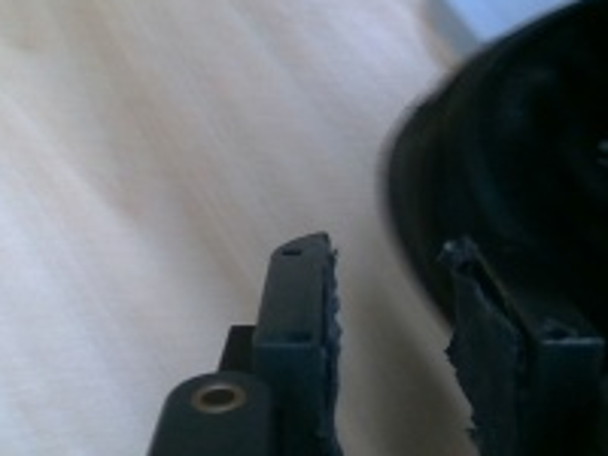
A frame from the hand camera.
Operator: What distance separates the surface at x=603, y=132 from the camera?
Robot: 9.1 centimeters
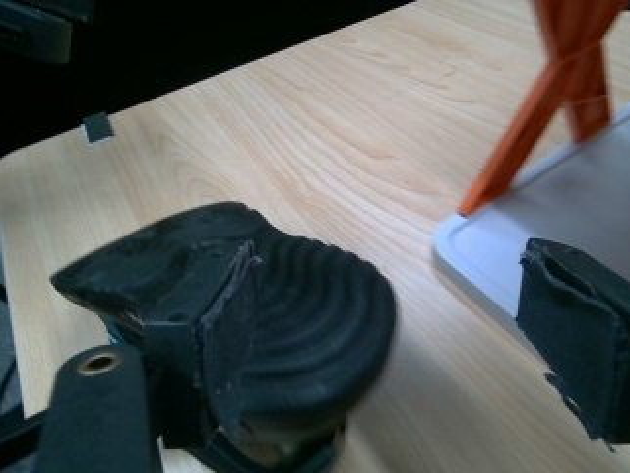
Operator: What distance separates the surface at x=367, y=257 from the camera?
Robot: 25.0 centimeters
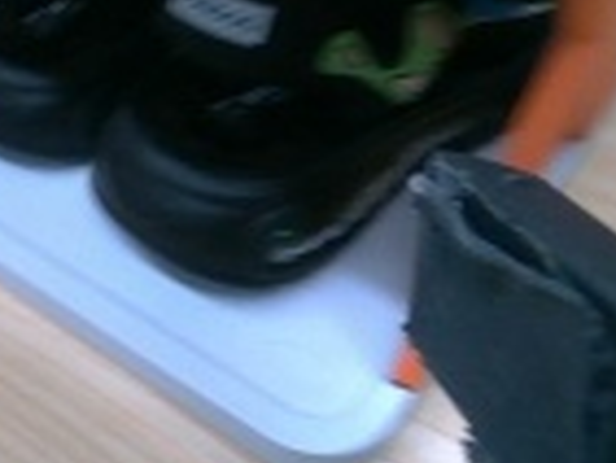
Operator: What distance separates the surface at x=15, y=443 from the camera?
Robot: 23.7 centimeters
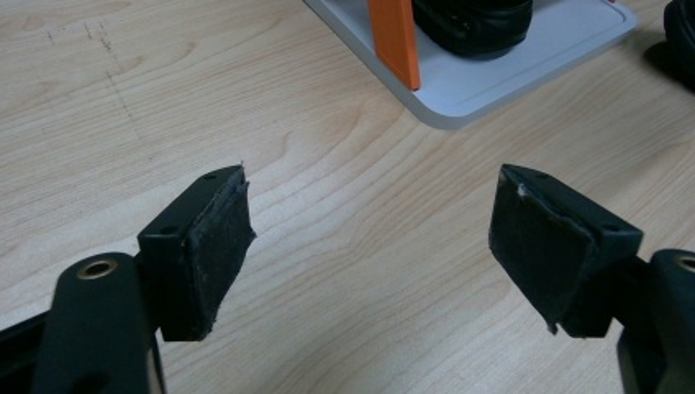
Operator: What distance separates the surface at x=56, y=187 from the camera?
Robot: 17.0 centimeters
